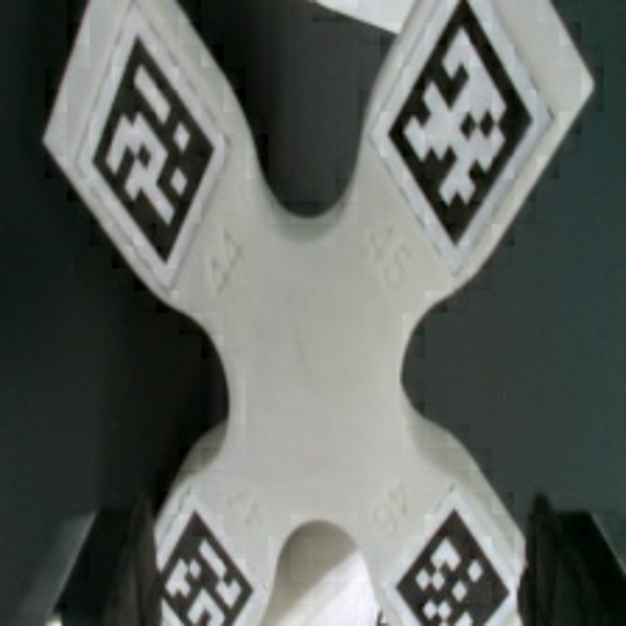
The depth of point x=311, y=132 exceeds that of point x=224, y=180 by 4 cm.
The 3D distance between point x=20, y=454 and point x=311, y=132 comes to 9 cm.
Point x=289, y=526 appears at a camera distance of 11 cm.
The camera is separated from point x=18, y=236 by 11 cm.
